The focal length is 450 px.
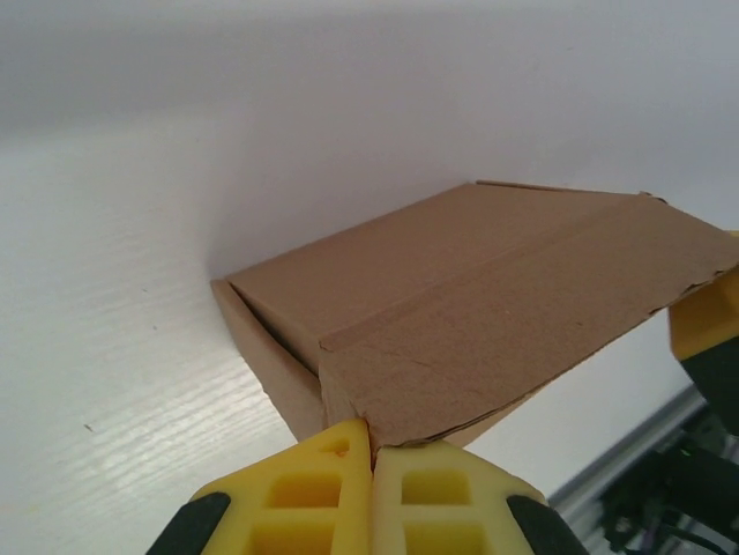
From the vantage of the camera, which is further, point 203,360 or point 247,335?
point 203,360

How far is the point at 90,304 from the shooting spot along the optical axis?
0.17 m

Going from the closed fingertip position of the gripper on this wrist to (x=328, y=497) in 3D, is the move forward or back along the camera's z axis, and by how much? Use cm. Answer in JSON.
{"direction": "back", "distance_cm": 2.0}

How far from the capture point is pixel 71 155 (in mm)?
156

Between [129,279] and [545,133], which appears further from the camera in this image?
[545,133]

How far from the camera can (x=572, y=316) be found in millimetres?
113

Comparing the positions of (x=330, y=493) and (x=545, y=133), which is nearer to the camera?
(x=330, y=493)

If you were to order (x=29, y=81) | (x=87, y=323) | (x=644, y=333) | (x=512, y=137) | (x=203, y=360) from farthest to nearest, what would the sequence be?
1. (x=644, y=333)
2. (x=512, y=137)
3. (x=203, y=360)
4. (x=87, y=323)
5. (x=29, y=81)

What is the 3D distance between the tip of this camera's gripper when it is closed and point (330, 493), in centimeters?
2.2

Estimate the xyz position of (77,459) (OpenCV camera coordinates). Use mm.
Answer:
(-114, 72, 178)

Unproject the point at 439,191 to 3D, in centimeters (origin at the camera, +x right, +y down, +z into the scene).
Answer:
(3.9, -4.6, 24.1)

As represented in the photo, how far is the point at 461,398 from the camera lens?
9.2 cm

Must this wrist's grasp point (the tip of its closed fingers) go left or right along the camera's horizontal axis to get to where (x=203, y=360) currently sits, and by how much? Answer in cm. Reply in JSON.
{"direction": "left", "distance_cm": 7.2}

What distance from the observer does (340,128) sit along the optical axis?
0.20 m

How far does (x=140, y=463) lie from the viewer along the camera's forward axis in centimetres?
19.1

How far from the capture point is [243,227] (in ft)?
0.63

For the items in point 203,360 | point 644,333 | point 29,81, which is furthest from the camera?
point 644,333

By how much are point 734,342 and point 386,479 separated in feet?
0.49

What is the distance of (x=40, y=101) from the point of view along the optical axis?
0.488 ft

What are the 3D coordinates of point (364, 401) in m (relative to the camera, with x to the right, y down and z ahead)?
(0.000, 0.026, 0.094)

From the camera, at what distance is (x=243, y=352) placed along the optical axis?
0.20 m

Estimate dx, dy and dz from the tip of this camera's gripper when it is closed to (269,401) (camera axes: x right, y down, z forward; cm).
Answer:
(-4.8, 2.5, 12.3)

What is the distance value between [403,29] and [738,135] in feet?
1.20

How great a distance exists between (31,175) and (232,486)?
14.2cm

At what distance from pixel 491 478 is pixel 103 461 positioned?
0.18 metres

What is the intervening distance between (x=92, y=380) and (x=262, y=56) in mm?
145

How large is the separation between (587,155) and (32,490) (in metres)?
0.34
